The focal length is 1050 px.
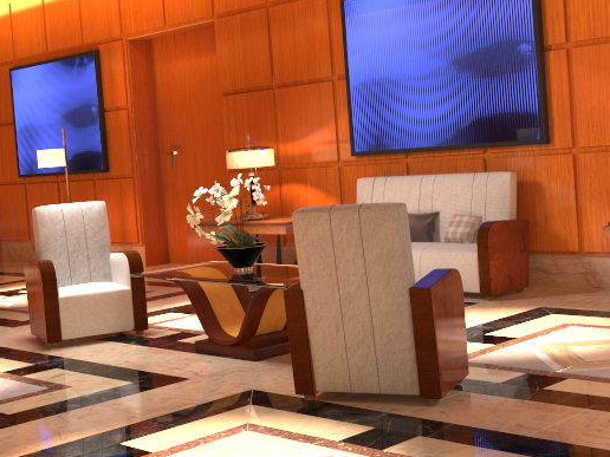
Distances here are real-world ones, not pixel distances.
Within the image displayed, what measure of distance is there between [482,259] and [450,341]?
292 centimetres

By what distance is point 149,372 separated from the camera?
612cm

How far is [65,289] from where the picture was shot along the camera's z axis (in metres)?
7.26

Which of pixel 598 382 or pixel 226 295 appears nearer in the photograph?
pixel 598 382

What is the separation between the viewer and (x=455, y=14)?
28.4 feet

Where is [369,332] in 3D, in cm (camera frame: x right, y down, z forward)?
(30, 49, 497)

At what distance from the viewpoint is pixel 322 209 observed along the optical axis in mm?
4933

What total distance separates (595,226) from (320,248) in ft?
12.4

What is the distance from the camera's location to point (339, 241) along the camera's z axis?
4.92 m

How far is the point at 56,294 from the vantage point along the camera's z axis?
709cm

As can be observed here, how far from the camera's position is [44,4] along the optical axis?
1293 centimetres

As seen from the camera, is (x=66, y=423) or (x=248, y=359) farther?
(x=248, y=359)

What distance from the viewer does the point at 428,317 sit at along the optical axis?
483cm

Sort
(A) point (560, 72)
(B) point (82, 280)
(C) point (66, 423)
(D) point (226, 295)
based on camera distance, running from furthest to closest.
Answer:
(A) point (560, 72)
(B) point (82, 280)
(D) point (226, 295)
(C) point (66, 423)

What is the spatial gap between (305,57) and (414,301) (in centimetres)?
549

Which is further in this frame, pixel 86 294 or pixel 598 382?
pixel 86 294

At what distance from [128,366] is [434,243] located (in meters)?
3.07

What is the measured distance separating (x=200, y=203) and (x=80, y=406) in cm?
655

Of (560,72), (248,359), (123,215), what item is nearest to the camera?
(248,359)

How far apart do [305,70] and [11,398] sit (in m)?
5.20

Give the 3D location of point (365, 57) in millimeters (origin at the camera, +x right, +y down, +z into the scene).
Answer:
(539, -1531, 9368)

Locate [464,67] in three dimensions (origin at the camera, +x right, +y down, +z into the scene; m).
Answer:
(1.30, -1.32, 8.66)

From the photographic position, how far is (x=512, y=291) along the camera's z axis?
835 cm
